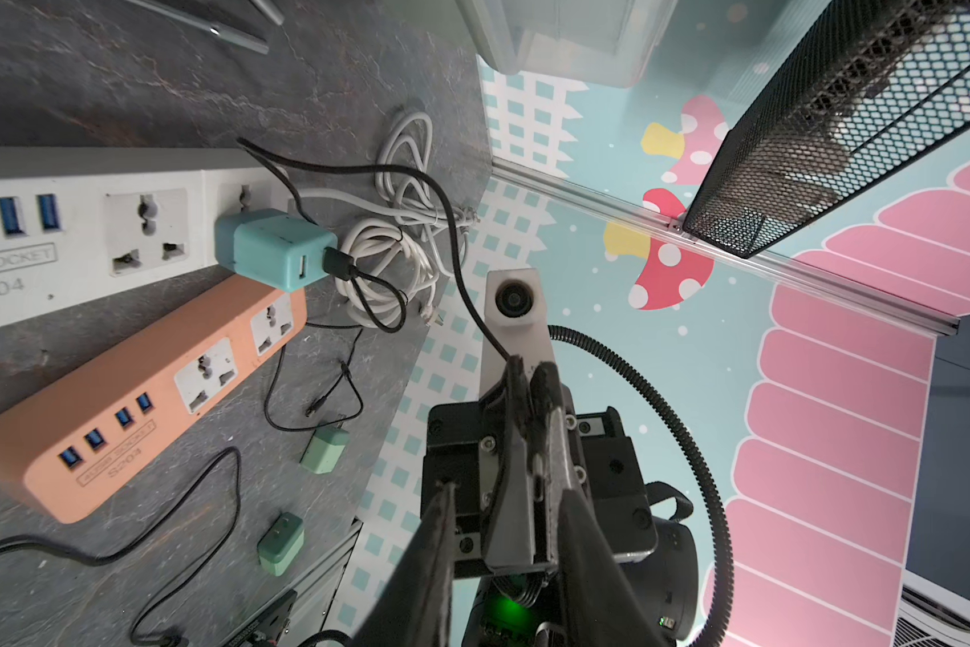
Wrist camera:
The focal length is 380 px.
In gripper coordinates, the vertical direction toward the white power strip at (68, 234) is up.
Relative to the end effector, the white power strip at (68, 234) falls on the left.
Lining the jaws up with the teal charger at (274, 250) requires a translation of 115 mm left and 22 mm up.
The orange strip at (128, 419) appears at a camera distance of 188 mm.
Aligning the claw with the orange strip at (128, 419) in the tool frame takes 185 mm left and 46 mm down.
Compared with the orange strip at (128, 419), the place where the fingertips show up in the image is lower.
